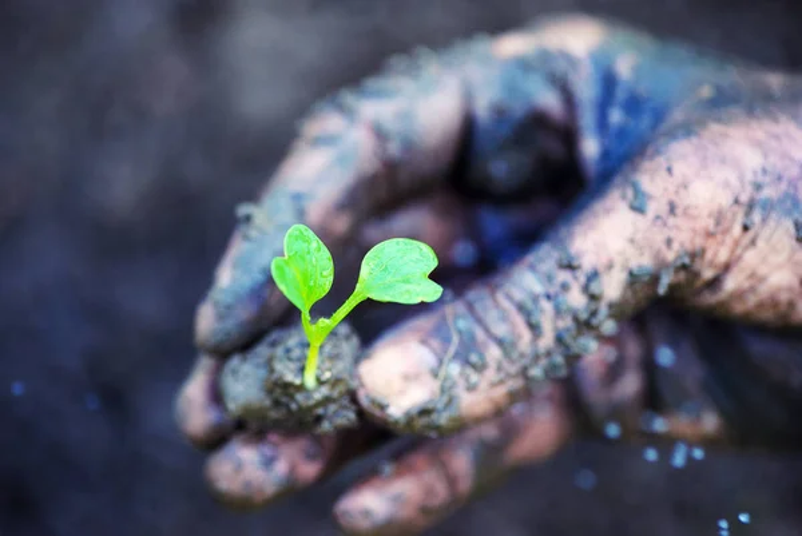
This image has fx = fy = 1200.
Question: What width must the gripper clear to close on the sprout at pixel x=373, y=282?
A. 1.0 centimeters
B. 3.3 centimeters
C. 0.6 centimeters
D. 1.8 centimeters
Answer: B. 3.3 centimeters

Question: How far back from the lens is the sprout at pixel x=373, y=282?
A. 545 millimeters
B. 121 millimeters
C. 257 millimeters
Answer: C. 257 millimeters

